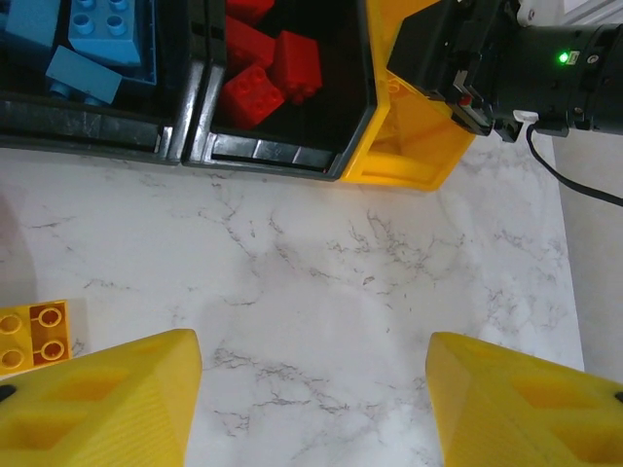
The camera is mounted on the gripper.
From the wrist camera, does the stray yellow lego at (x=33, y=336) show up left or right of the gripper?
left

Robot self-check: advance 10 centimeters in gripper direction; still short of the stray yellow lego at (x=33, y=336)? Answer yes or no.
no

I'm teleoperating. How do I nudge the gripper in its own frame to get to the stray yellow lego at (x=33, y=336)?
13.8 centimeters left, 6.3 centimeters down and 6.5 centimeters forward

